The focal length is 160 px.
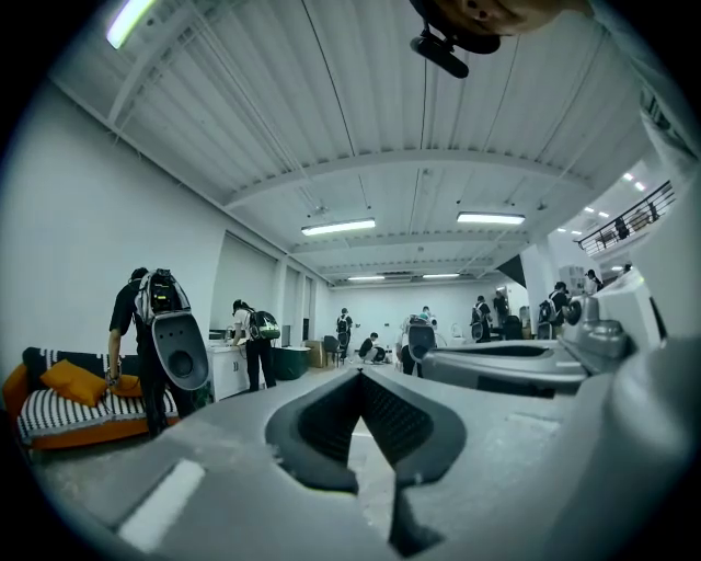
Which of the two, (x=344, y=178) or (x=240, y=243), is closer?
(x=344, y=178)

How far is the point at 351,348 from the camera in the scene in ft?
16.025

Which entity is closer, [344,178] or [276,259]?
[344,178]

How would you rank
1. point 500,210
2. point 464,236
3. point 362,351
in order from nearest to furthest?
point 500,210 → point 464,236 → point 362,351

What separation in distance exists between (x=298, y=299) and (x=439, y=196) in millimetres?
3915

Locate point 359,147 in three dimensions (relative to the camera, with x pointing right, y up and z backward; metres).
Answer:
(0.048, 1.412, -1.405)

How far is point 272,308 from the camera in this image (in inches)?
131.75

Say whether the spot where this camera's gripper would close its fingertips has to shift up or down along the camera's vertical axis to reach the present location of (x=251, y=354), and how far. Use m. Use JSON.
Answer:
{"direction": "down", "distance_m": 0.819}

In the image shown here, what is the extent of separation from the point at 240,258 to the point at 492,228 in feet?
15.377

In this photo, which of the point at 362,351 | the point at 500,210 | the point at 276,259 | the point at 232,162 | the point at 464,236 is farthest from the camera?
the point at 362,351

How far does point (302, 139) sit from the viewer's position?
1.282 m

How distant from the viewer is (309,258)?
13.906 ft

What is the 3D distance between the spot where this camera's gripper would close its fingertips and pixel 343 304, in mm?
5195

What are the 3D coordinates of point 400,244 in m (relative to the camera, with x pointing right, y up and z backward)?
(0.860, 0.771, -3.040)

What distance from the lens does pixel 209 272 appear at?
1851 millimetres

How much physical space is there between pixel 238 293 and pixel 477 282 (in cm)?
626.5

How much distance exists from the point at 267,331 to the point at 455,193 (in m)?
3.051

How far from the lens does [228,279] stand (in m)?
2.301

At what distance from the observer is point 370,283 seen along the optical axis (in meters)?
5.112

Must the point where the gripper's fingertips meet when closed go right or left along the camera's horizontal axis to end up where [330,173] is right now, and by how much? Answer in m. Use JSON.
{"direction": "left", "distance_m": 0.266}

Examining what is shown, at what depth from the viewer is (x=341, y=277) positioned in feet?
16.033

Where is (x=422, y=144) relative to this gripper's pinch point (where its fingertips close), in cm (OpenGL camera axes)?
(66.9, 148.3, -119.6)

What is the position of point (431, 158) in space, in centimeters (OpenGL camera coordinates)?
(74.5, 125.1, -131.1)

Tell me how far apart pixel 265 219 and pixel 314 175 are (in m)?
1.511

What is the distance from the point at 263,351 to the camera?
6.317 feet

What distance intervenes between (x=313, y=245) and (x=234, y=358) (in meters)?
2.545

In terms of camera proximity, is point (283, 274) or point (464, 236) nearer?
point (464, 236)
